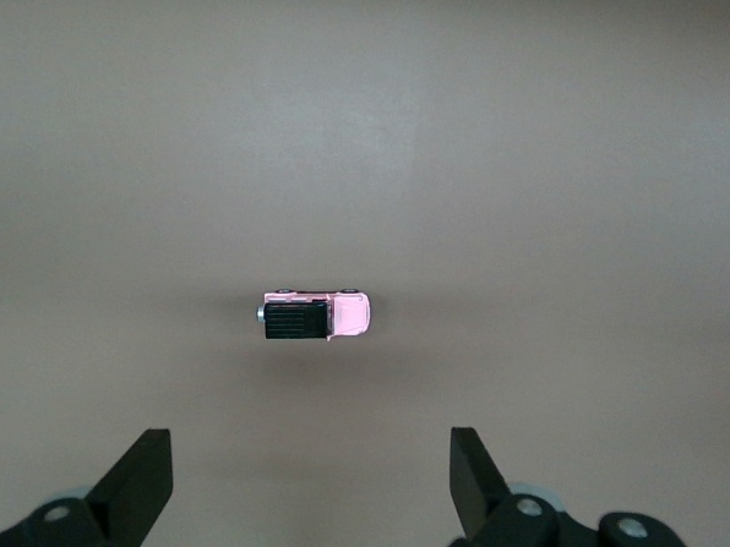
1. If the photo is rotated 180 degrees, on which side of the grey round at (630,528) does the pink jeep toy at (290,313) appear, right or left?
1: right
2: left
1: right
2. If the grey round at (630,528) and the pink jeep toy at (290,313) were packed into a tray keeping their left-to-right order from the photo, which end would the pink jeep toy at (290,313) go in, left or right?
1: right
2: left
2: left
3. If the pink jeep toy at (290,313) were put where the grey round at (630,528) is and the grey round at (630,528) where the pink jeep toy at (290,313) is, would the grey round at (630,528) be moving toward the camera?
1: yes
2: no
2: no
